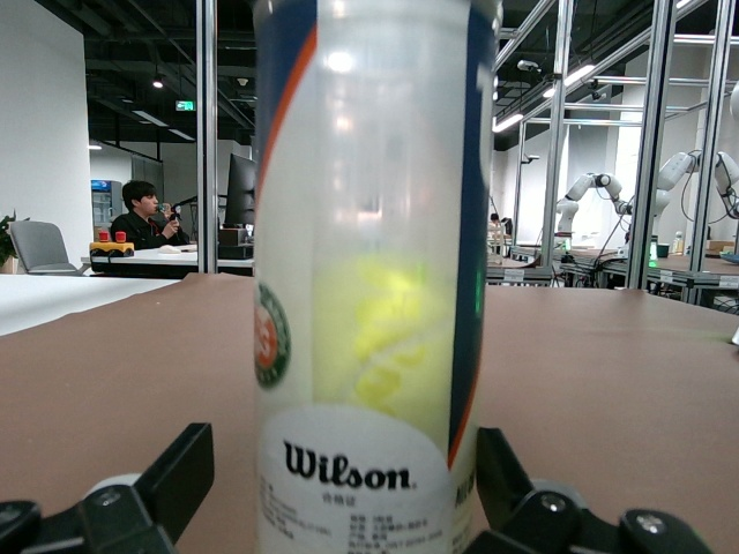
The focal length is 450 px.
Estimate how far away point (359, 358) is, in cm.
11.2
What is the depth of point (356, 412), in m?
0.11
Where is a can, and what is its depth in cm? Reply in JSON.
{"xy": [375, 87], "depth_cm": 10.3}
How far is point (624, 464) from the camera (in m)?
0.30
